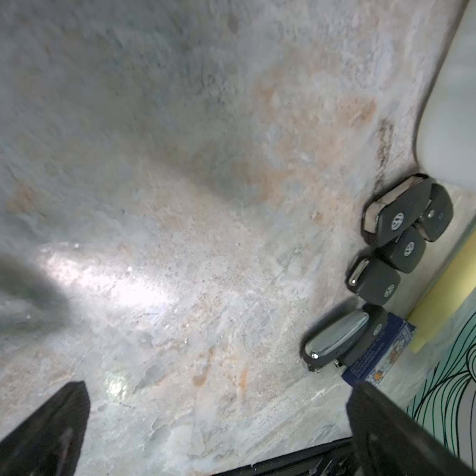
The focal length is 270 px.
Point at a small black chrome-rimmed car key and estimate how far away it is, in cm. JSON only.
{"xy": [391, 214], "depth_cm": 18.4}
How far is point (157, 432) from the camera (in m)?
0.168
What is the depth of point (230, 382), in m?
0.189
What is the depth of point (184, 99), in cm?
9.9
